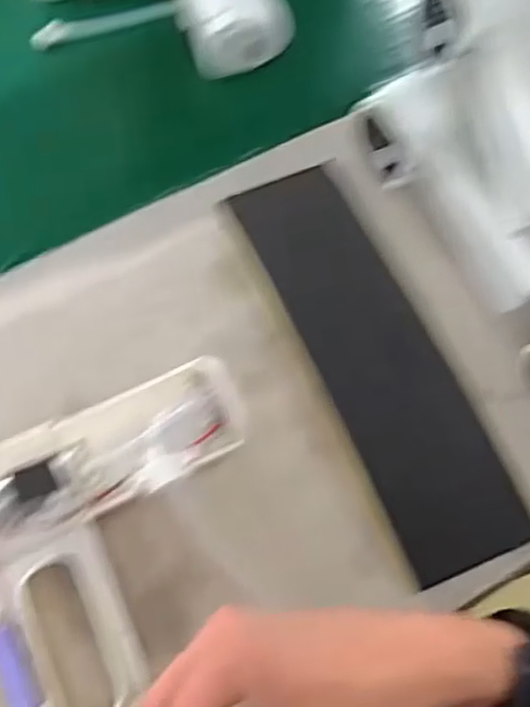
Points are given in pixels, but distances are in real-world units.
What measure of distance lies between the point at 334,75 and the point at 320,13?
0.057m

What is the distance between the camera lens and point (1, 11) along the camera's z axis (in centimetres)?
67.4

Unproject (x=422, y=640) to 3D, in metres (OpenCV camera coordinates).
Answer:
(0.062, 0.118, 0.301)

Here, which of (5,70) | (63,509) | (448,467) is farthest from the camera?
(5,70)

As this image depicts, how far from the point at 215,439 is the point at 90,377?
10.7 cm

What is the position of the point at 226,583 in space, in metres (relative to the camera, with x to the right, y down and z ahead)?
(-0.025, 0.141, 0.435)

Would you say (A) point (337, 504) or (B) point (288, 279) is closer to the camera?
(A) point (337, 504)

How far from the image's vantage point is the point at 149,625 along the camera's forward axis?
419mm

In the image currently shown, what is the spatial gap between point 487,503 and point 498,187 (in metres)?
0.210

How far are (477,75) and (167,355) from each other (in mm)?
267

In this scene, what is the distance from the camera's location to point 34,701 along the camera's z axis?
382 mm

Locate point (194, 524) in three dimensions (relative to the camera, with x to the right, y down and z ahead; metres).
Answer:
(-0.046, 0.108, 0.446)

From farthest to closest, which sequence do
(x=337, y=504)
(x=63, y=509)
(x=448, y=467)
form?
(x=448, y=467)
(x=337, y=504)
(x=63, y=509)

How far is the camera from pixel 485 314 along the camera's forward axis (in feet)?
1.754

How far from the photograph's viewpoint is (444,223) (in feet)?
1.766

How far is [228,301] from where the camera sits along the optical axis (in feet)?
1.682

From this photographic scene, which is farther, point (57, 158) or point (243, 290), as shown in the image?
point (57, 158)

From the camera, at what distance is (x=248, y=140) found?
2.529 feet

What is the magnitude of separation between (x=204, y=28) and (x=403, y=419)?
335 mm

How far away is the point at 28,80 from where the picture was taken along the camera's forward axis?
0.695 m

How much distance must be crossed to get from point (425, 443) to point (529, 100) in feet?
0.764

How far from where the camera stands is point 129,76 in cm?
72.6

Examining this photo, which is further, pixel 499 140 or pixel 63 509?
pixel 499 140
